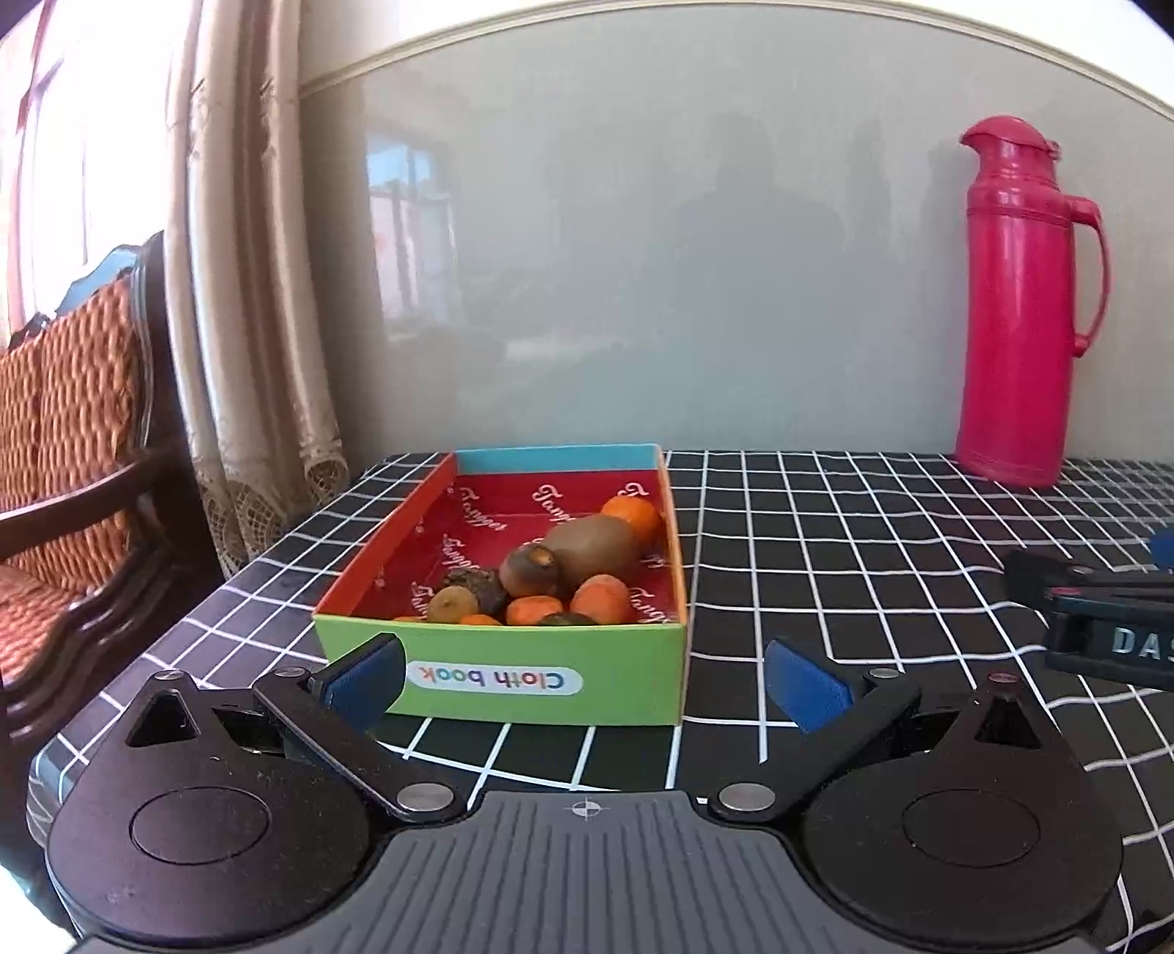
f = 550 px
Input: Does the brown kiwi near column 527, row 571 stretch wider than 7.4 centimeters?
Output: No
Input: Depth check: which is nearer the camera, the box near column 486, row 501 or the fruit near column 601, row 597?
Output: The closer one is the fruit.
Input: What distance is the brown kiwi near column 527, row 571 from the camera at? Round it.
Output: The depth is 30 centimeters.
